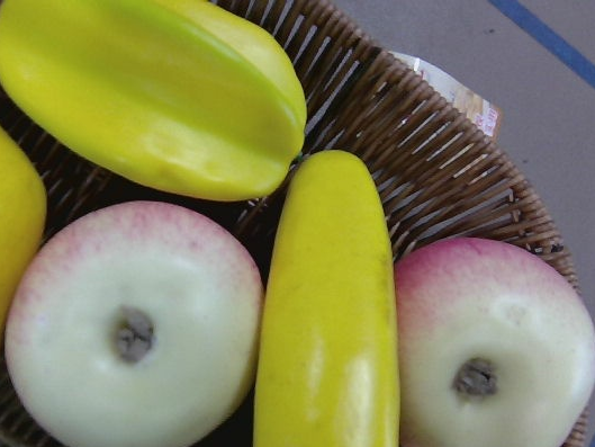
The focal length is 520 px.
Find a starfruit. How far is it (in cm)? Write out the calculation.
Position in the image: (174, 95)
Edges: (12, 100), (304, 100)
Apparent span = 304 − 12 = 292 px
True span ≈ 9.1 cm
Depth = focal length × true span / apparent span = 520 × 9.1 / 292 = 16.2 cm
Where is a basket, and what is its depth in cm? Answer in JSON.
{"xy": [444, 180], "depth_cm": 21.4}
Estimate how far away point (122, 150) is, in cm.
15.6
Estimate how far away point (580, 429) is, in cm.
20.7
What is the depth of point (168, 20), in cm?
15.0
